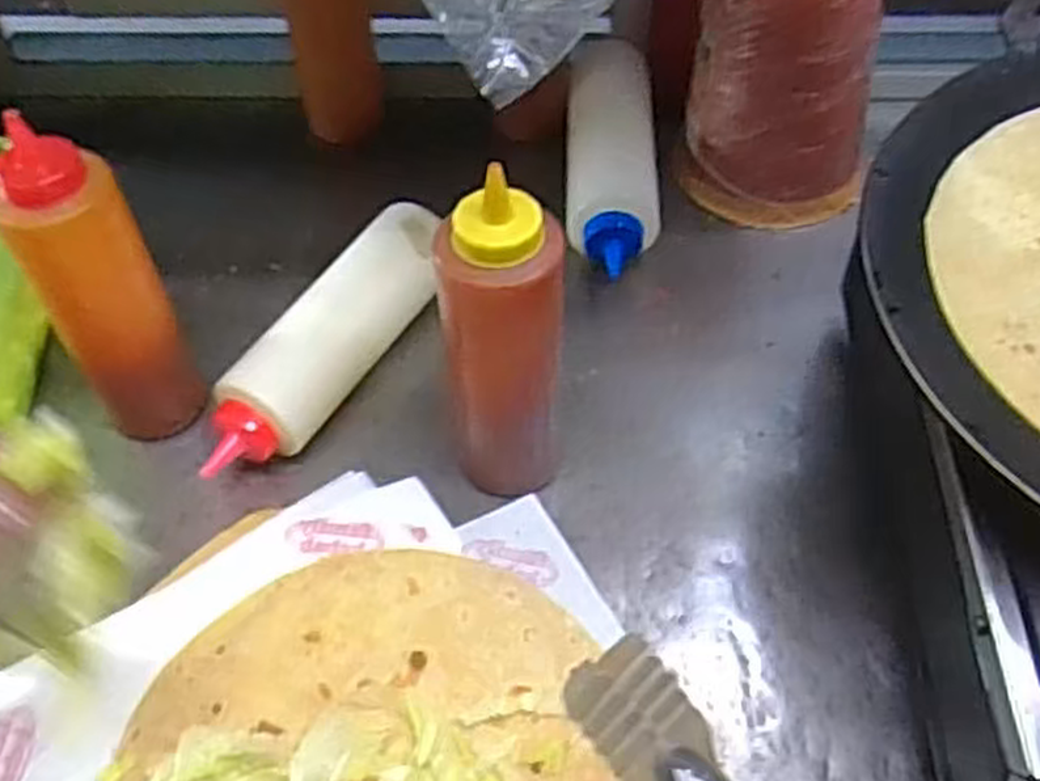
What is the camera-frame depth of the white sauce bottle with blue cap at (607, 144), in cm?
69.0
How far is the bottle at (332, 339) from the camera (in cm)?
59.9
